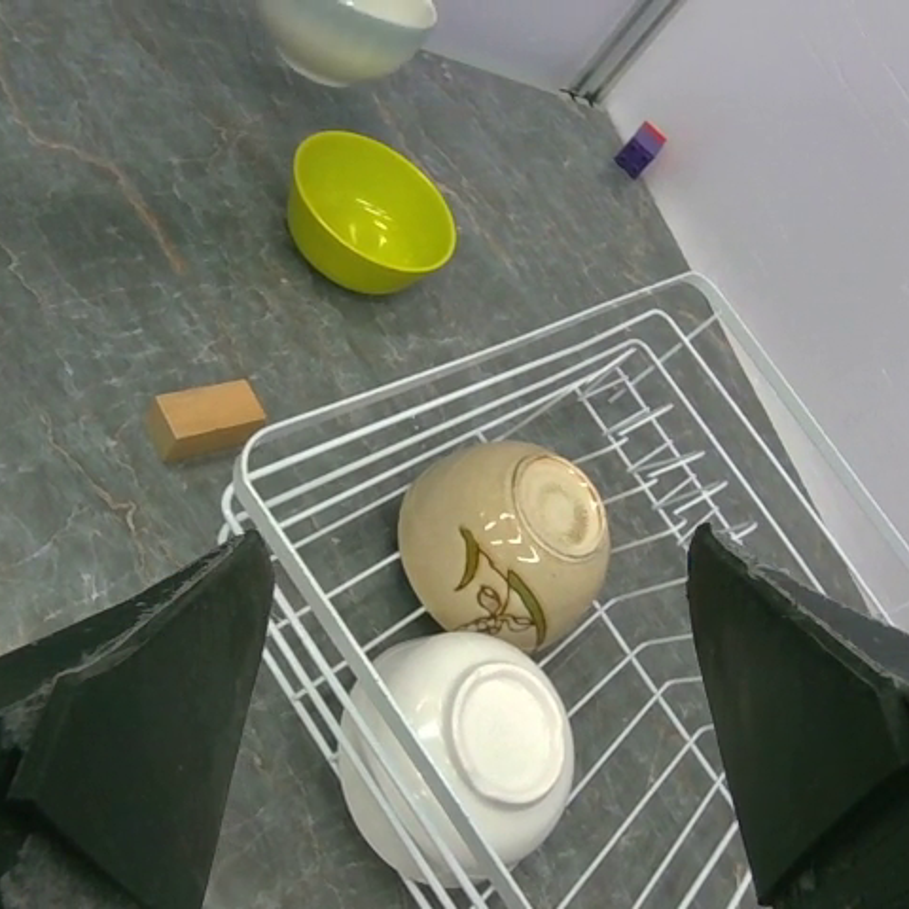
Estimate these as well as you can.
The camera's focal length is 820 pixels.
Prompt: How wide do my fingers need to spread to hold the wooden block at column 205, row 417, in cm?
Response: 3.4

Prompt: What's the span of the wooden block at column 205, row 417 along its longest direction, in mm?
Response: 55

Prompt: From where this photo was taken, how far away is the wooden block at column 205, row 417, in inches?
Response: 15.6

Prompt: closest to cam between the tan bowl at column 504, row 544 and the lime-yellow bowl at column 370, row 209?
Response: tan bowl

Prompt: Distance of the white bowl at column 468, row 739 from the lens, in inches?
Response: 13.1

